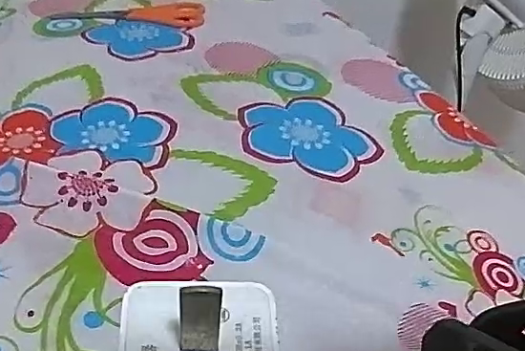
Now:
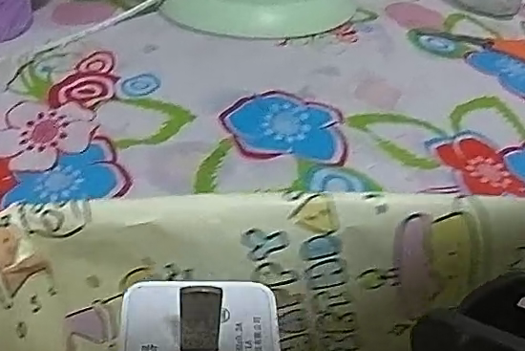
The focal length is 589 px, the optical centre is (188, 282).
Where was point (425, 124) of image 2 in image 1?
out of view
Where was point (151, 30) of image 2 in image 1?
out of view
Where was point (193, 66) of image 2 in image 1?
out of view
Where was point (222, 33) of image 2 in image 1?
out of view
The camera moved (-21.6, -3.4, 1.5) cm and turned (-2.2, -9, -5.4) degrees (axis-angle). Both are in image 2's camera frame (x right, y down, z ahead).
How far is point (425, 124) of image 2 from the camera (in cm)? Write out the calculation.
In image 1: out of view, so can't triangulate
Estimated depth ≈ 34.4 cm
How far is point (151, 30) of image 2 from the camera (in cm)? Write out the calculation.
In image 1: out of view, so can't triangulate
Estimated depth ≈ 44.0 cm
